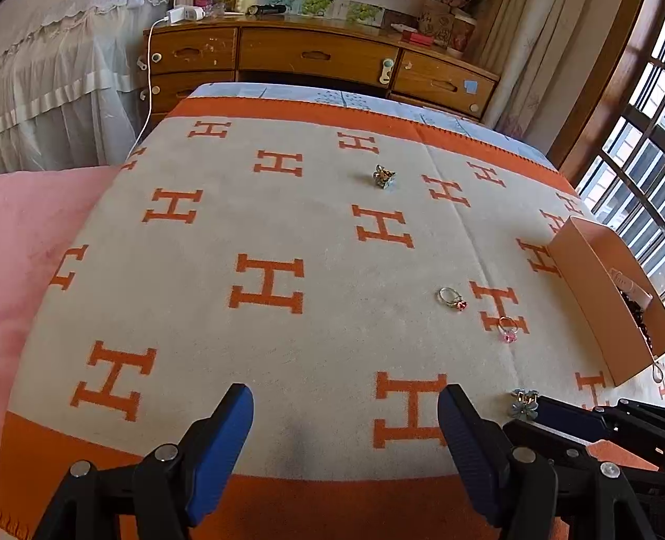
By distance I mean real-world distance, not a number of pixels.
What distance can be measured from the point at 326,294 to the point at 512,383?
14.1 cm

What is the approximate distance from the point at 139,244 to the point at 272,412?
158mm

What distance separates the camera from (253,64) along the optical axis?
0.860m

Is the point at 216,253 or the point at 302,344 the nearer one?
the point at 302,344

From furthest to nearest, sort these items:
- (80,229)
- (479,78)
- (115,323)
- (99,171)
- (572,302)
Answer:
(479,78) → (99,171) → (572,302) → (80,229) → (115,323)

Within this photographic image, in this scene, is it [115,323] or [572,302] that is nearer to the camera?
[115,323]

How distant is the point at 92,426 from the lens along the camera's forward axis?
123 millimetres

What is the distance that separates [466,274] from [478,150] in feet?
0.953

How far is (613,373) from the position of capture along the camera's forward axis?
0.199 metres

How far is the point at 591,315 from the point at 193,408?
0.337 m

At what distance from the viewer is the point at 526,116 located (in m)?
0.870

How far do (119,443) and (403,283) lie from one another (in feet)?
0.679

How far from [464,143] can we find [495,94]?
695 mm

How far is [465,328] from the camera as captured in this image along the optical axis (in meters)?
0.206

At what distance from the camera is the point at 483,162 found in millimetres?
402

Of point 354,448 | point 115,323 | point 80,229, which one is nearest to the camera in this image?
point 354,448

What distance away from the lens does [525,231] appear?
0.307 metres

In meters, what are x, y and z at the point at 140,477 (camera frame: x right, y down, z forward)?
(-0.050, 0.050, 0.058)

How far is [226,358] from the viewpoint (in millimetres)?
166

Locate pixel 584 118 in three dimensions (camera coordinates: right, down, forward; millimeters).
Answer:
(713, -469, 637)

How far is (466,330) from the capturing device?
0.205 metres

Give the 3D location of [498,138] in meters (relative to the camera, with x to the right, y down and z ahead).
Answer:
(0.302, -0.254, 0.506)
